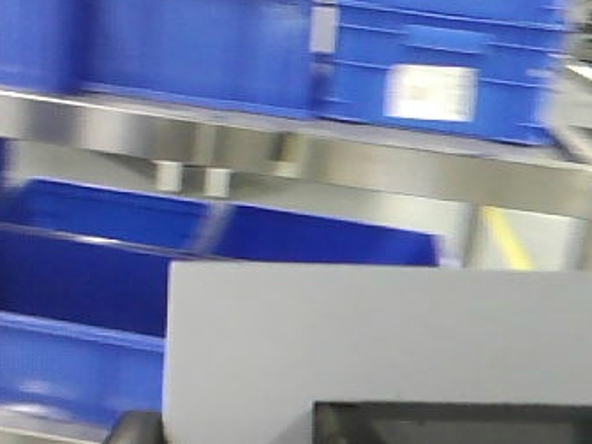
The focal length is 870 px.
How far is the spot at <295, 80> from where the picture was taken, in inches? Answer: Approximately 46.9 inches.
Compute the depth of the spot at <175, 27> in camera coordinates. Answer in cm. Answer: Approximately 117.6 centimeters.
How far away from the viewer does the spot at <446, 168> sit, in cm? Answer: Approximately 104.2 centimeters.
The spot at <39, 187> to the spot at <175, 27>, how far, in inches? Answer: Approximately 26.9 inches.
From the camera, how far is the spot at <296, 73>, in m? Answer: Approximately 1.188 meters.
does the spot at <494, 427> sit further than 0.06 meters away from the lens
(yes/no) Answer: Yes.
